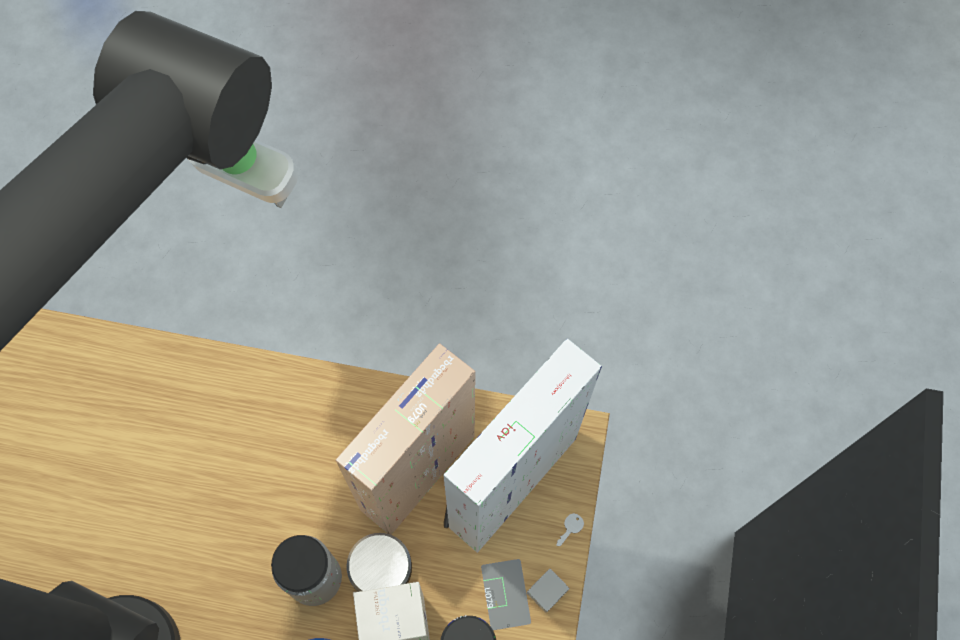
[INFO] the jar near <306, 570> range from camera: 1.26 metres
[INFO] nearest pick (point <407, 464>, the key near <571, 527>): point <407, 464>
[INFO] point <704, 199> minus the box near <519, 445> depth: 1.21 metres
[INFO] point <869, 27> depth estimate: 2.52 metres
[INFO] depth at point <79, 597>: 1.21 metres
